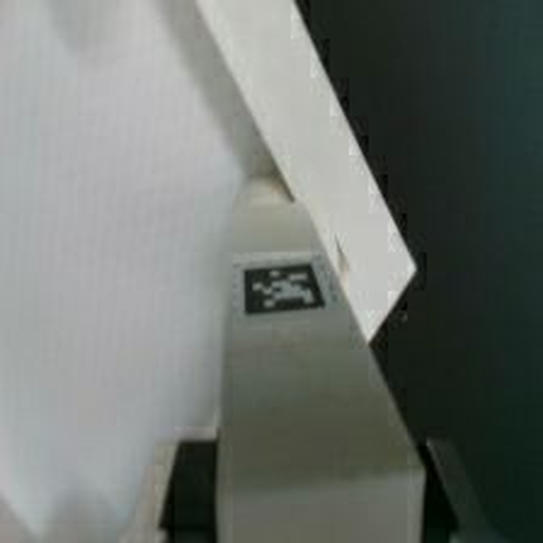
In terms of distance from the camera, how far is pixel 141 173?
17.8 centimetres

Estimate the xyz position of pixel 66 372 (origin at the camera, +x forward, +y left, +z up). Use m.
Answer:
(0.192, 0.104, -0.030)

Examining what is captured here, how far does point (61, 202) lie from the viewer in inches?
7.01

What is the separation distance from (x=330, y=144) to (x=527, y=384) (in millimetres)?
145

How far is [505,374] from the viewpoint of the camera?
211 millimetres

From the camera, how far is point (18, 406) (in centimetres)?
19.3

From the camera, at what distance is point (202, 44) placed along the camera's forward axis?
170 mm

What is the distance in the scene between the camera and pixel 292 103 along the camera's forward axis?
0.152 meters

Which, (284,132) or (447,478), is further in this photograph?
(284,132)

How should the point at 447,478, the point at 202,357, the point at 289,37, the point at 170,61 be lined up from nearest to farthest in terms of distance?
the point at 447,478
the point at 289,37
the point at 170,61
the point at 202,357

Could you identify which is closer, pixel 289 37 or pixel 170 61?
pixel 289 37

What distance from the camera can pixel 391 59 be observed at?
17.8cm

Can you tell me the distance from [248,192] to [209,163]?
0.075 ft

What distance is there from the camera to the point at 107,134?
0.174m

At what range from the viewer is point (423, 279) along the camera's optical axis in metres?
0.198

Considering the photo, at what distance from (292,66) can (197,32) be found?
0.155 feet

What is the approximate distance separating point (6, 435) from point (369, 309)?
0.185m

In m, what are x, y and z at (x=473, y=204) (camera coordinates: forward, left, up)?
(0.193, -0.100, 0.018)

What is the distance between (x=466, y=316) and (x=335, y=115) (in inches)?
4.09

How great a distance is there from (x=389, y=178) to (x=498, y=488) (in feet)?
0.417

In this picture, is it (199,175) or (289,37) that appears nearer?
(289,37)

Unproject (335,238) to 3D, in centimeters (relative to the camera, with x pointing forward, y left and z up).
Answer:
(16.4, -2.6, 0.7)

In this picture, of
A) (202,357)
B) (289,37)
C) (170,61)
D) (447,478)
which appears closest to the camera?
(447,478)
